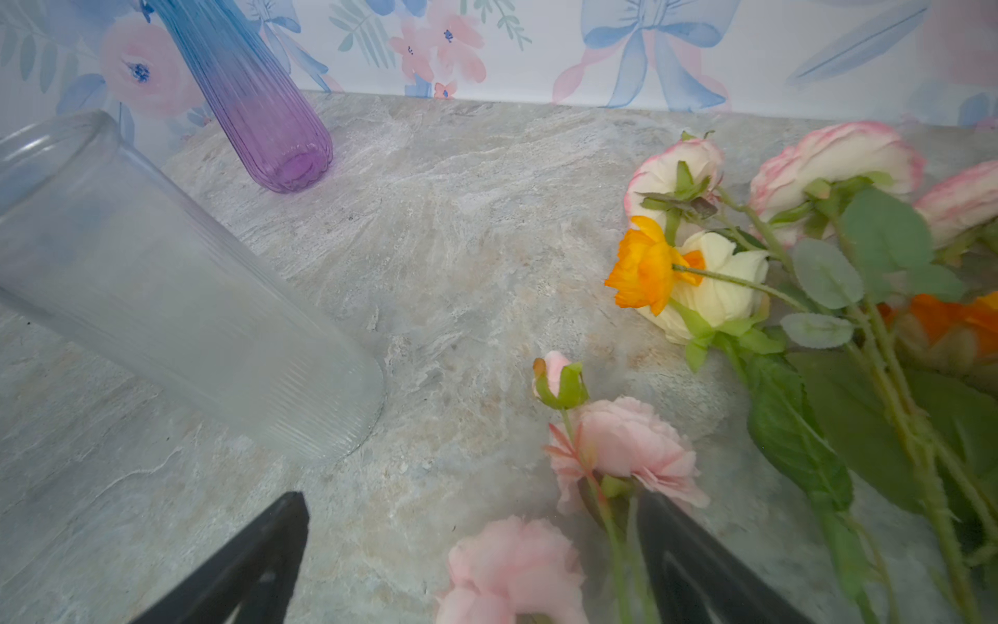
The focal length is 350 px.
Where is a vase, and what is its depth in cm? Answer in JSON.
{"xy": [275, 131], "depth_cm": 39.5}
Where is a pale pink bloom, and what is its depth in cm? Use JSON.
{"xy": [632, 445], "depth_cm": 16.8}
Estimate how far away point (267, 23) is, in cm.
56.0
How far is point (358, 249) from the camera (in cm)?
36.0
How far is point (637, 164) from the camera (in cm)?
34.4
